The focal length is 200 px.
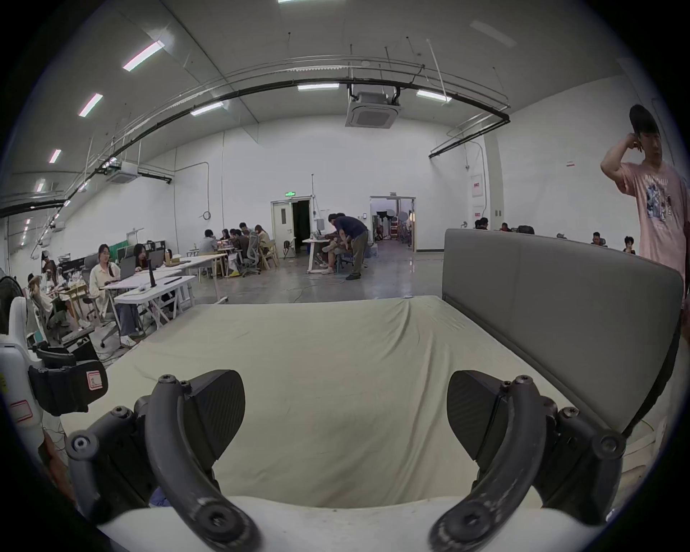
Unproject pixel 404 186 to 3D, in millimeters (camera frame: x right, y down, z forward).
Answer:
(2190, -3289, 6813)

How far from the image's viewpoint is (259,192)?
6.551 metres

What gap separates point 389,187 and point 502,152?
481.9 centimetres

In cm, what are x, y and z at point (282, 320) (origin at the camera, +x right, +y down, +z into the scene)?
(-37.5, 26.3, 117.7)

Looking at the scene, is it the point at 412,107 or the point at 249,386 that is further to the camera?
the point at 412,107

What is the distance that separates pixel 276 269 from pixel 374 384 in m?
5.106

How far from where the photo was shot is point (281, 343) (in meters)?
0.918

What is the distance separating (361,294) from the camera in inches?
127.36

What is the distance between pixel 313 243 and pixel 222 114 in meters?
5.911

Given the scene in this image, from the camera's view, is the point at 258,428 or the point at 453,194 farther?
the point at 453,194

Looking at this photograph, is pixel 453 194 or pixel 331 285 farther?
pixel 453 194

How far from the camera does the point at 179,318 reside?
3.737ft

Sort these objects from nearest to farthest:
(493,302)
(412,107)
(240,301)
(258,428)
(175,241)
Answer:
(258,428)
(493,302)
(240,301)
(412,107)
(175,241)

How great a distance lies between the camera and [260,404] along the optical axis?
21.32 inches

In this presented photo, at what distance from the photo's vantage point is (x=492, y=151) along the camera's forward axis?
210.78 inches

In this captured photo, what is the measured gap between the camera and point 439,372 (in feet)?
2.160

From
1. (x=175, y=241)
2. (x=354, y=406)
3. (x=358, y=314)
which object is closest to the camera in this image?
(x=354, y=406)

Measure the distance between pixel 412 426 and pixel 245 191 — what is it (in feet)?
26.136

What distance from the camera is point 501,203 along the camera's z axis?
19.059 feet

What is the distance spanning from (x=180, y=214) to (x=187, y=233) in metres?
0.883

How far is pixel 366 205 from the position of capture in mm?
6914

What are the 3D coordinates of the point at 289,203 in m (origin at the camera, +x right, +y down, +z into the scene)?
(-1.956, -2.556, 6.766)

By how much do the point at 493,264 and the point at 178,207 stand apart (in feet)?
32.510
